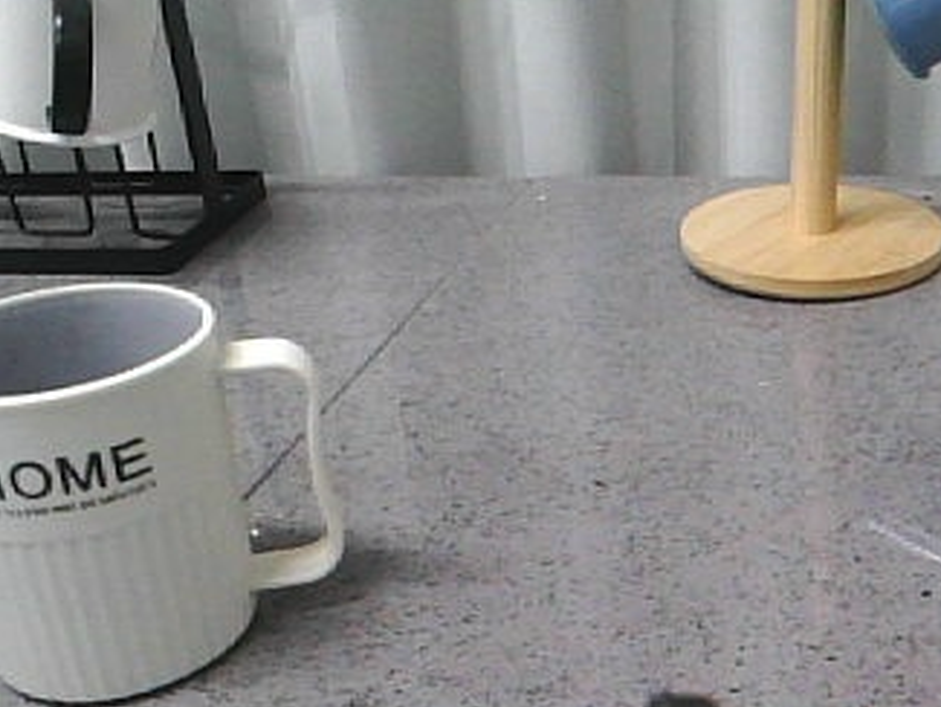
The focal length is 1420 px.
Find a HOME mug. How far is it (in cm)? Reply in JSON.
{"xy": [68, 415], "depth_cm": 35.3}
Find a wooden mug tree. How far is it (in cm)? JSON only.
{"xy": [806, 241], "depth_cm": 66.7}
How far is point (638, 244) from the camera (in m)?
0.717
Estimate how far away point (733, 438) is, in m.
0.520
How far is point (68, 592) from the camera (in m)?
0.375
